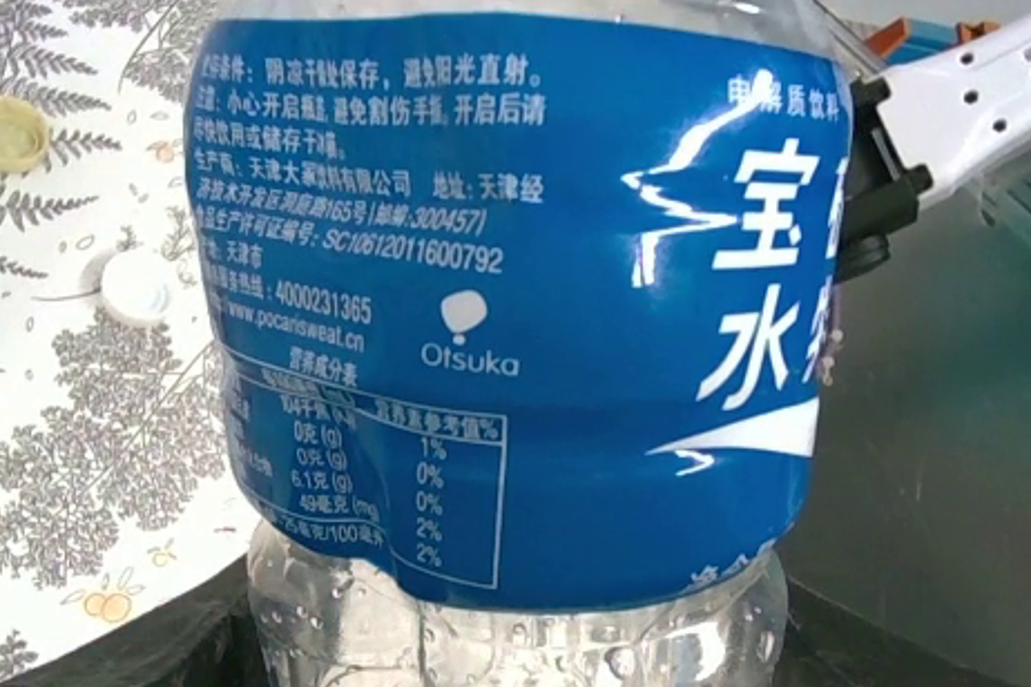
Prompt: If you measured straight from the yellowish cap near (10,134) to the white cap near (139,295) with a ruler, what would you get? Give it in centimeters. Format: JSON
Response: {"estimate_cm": 8.5}

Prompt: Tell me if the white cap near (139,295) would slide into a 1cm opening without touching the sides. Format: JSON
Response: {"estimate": false}

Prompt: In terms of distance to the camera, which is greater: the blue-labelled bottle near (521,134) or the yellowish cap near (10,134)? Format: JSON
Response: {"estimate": "yellowish cap"}

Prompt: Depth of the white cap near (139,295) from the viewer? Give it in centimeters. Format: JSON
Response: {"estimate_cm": 37.4}

